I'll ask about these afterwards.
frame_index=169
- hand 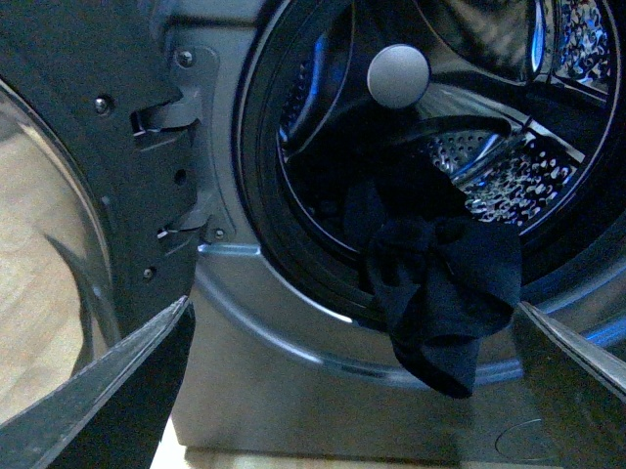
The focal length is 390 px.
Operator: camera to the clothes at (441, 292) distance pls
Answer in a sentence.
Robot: The estimated depth of the clothes at (441, 292) from the camera is 384 mm.
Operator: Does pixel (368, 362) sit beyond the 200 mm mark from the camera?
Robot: Yes
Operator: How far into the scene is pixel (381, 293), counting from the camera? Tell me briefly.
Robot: The z-distance from the camera to pixel (381, 293) is 405 mm.
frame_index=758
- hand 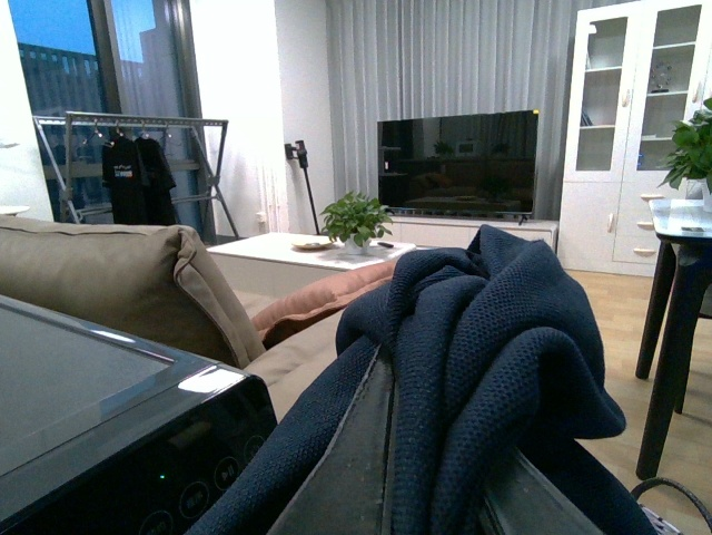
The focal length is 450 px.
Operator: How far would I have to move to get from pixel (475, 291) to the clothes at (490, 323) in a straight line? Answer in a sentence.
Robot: Between pixel (475, 291) and the clothes at (490, 323), the distance is 11 mm.
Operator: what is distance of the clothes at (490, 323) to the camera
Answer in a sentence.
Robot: The estimated depth of the clothes at (490, 323) from the camera is 74 mm.
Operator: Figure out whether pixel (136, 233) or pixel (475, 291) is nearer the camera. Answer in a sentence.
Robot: When pixel (475, 291) and pixel (136, 233) are compared by distance to the camera, the closer is pixel (475, 291).
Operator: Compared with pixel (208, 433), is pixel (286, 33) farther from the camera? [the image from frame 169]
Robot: No
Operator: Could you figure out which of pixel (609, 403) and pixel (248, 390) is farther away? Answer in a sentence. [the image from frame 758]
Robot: Between pixel (609, 403) and pixel (248, 390), the object deeper in the scene is pixel (248, 390).
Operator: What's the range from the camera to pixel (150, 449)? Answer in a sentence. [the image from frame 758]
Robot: By my estimate, pixel (150, 449) is 239 mm from the camera.
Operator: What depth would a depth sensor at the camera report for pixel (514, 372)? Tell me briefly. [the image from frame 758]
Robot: The depth of pixel (514, 372) is 68 mm.
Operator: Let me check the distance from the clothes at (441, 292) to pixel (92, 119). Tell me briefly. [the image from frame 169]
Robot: The clothes at (441, 292) and pixel (92, 119) are 324 mm apart.
